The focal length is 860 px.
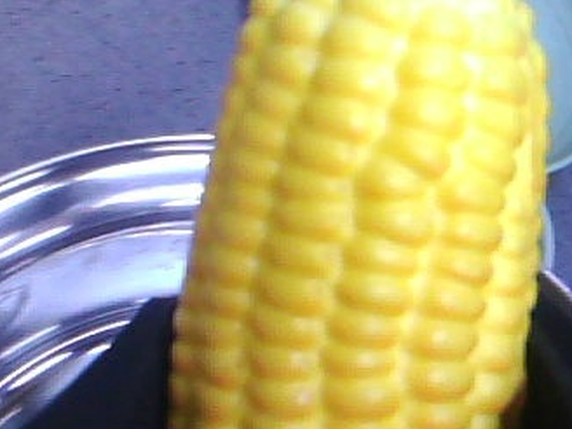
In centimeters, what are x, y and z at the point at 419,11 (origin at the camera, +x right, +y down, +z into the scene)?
(1.4, -2.1, 8.8)

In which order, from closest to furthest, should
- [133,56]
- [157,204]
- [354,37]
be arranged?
[354,37] → [157,204] → [133,56]

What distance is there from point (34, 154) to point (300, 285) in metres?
0.307

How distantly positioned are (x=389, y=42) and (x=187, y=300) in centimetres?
3.9

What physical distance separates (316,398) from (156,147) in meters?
0.155

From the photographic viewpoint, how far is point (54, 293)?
240 millimetres

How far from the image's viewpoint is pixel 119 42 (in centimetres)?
41.2

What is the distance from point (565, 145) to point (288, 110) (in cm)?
36.3

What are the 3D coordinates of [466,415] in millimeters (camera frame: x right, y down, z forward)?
(20, 22, 97)

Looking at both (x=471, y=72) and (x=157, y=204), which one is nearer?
(x=471, y=72)

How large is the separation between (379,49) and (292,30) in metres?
0.010

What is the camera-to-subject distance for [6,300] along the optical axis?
22.9 cm

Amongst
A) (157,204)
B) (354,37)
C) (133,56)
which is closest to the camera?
(354,37)

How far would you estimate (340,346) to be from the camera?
0.092 meters

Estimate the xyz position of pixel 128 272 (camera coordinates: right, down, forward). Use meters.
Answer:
(-0.044, 0.016, 0.249)

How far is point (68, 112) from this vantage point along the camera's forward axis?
0.390m

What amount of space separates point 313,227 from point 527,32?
0.033m

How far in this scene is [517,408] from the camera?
0.335 feet

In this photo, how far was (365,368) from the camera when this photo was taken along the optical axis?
0.093 metres

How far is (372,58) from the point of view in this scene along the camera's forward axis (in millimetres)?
88

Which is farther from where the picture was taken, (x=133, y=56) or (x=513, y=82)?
(x=133, y=56)

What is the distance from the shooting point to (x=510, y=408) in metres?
0.101

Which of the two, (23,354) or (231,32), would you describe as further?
(231,32)
